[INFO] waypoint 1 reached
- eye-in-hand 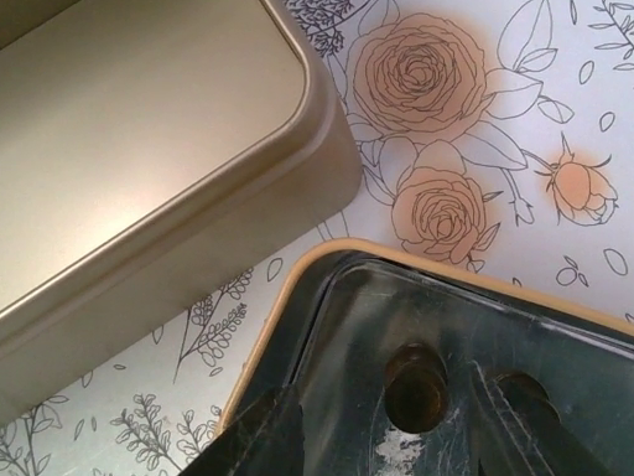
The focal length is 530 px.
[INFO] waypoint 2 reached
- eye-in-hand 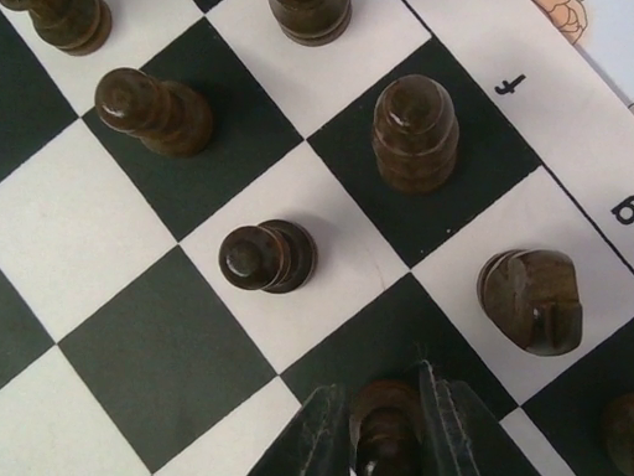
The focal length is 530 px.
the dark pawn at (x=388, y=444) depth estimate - 0.088 m
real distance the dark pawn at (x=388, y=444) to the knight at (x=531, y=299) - 0.034 m
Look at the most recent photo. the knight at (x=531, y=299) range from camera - 0.076 m
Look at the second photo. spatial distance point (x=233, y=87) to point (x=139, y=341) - 0.061 m
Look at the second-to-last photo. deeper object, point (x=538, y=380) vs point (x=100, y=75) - point (x=100, y=75)
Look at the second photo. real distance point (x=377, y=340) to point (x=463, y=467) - 0.052 m
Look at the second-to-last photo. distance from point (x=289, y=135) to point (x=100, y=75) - 0.101 m
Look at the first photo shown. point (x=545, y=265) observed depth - 0.138 m
